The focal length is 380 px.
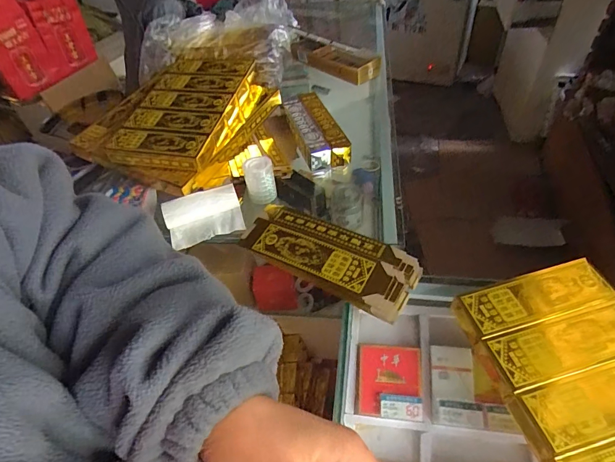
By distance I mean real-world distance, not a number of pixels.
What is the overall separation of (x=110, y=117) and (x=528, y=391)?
2.726ft

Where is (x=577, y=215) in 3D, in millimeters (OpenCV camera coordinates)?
(986, -58, 1383)

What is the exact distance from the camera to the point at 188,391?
19.4 cm

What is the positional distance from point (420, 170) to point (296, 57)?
0.94 m

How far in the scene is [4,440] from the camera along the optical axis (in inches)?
6.66

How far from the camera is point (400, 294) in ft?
1.63

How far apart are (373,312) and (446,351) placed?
0.11 m

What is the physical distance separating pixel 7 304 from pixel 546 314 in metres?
0.52

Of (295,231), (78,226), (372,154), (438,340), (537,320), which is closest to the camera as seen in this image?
(78,226)

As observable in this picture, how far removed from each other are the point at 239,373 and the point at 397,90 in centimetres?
219.7

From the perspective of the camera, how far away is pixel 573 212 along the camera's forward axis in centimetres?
140.2

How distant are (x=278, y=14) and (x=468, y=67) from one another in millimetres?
1517

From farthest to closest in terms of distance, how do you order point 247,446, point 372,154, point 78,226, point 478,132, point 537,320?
1. point 478,132
2. point 372,154
3. point 537,320
4. point 78,226
5. point 247,446

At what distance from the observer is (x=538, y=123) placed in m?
1.67

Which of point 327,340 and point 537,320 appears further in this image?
point 327,340

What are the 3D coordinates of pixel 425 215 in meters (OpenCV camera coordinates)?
(0.513, -0.069, 1.648)

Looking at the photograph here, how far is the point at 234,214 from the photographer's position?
2.130ft

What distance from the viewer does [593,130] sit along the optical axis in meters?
1.33

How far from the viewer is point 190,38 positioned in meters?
0.90

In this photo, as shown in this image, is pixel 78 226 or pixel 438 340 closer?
pixel 78 226

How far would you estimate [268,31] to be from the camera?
88.5cm

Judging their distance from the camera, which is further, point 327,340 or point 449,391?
point 327,340

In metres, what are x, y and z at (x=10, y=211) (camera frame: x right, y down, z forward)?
(-0.184, -0.012, 0.234)
